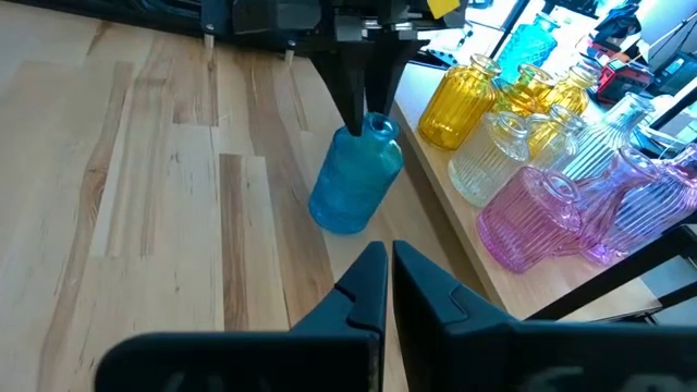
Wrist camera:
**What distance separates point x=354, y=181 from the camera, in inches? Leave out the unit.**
11.0

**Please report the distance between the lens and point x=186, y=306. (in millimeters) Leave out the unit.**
243

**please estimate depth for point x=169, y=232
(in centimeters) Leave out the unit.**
27.4

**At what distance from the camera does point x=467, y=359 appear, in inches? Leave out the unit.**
1.9

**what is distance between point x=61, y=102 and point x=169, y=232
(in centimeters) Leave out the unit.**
17.6

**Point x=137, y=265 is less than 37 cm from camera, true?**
Yes.

